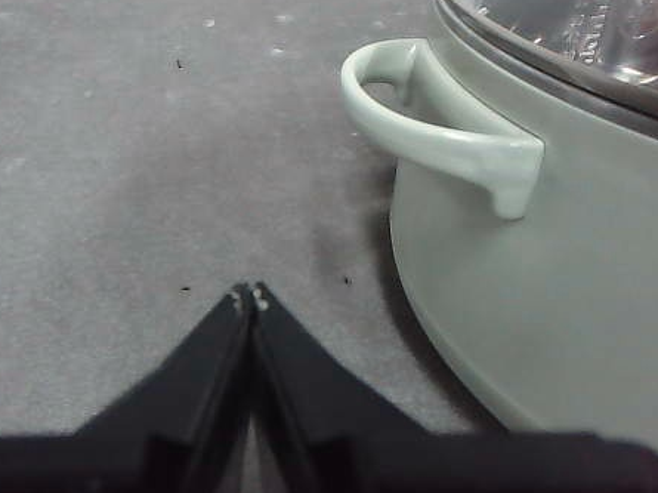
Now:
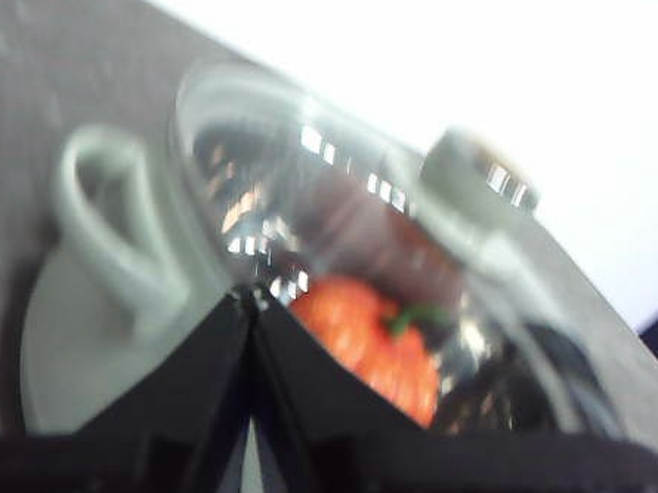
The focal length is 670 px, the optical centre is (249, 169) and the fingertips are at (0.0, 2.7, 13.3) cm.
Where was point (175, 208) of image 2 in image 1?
[489, 66]
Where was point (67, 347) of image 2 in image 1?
[444, 264]
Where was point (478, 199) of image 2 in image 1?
out of view
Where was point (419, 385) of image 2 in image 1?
out of view
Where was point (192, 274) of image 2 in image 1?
[541, 121]
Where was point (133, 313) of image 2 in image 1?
[485, 185]
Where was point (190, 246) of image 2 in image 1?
[526, 92]
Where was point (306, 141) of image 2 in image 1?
out of view
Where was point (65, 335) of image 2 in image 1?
[436, 252]
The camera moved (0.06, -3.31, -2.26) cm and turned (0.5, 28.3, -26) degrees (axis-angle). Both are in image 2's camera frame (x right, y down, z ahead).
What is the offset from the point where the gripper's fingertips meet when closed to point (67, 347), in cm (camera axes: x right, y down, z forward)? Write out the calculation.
Same point in image 1: (444, 264)
Lens distortion: small
Corrected for the turn = (444, 264) rotated by (-0.5, -28.3, 26) degrees = (54, 270)
Parallax in y = 270 - 347 = -77 px
Pixels from centre = 270 - 169 = 101 px
Depth = (focal length * move down - pixels from centre * move ahead) / parallax = (670 * (-3.31) - 101 * (-2.26)) / (-77) = (-2217.7 - (-228.26)) / (-77) = -1989.44 / (-77) = 25.8 cm
Right of the camera = (x - centre x) * depth / focal length = (67 - 249) * 25.8 / 670 = -7.0 cm
Down from the camera = (y - centre y) * depth / focal length = (347 - 169) * 25.8 / 670 = 6.9 cm
From the fingertips = (right, down, depth) - fingertips = (-7.0, 6.9, 25.8) - (0.0, 2.7, 13.3) = (-7.0, 4.2, 12.5) cm
Between the fingers? no
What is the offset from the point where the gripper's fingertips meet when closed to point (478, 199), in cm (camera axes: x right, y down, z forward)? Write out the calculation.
Same point in image 1: out of view, so can't triangulate
Estimated depth: about 27.8 cm
Right of the camera = (x - centre x) * depth / focal length = (478 - 249) * 27.8 / 670 = 9.5 cm
Down from the camera = (y - centre y) * depth / focal length = (199 - 169) * 27.8 / 670 = 1.2 cm
From the fingertips = (right, down, depth) - fingertips = (9.5, 1.2, 27.8) - (0.0, 2.7, 13.3) = (9.5, -1.5, 14.5) cm
Between the fingers? no
